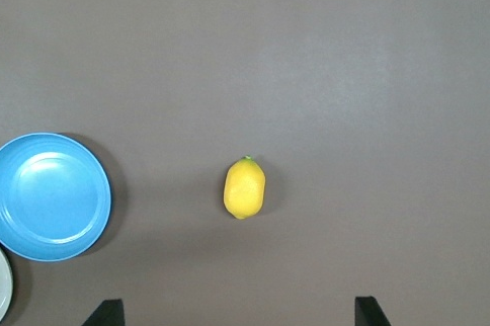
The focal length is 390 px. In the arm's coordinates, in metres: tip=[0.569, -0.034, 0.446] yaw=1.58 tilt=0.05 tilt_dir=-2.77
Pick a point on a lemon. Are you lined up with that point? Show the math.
Lemon: pixel (245, 178)
Going straight down, the gripper lands at: (261, 183)
Offset right in the picture ≈ -0.022 m
Offset up in the picture ≈ 0.007 m
Picture right, in the arm's axes = (cos(yaw), sin(yaw)) = (cos(1.58), sin(1.58)) = (-0.009, 1.000)
Picture up, in the arm's axes = (-sin(yaw), cos(yaw)) = (-1.000, -0.009)
Move = offset right * picture right + offset up * picture up = -0.022 * (-0.009, 1.000) + 0.007 * (-1.000, -0.009) = (-0.007, -0.022) m
Target = tip + move = (0.569, -0.034) + (-0.007, -0.022) = (0.562, -0.056) m
Distance to move = sqrt((-0.007)^2 + (-0.022)^2) = 0.023 m
Lined up (within 0.02 m)? 0.023 >= 0.02, so no
